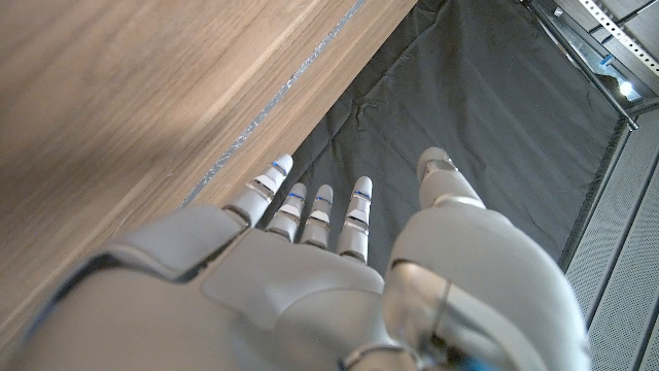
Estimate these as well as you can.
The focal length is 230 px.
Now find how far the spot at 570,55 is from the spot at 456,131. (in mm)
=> 574
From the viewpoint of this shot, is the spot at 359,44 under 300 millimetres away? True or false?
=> false
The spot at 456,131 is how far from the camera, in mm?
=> 670
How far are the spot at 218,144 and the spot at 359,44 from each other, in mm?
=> 353
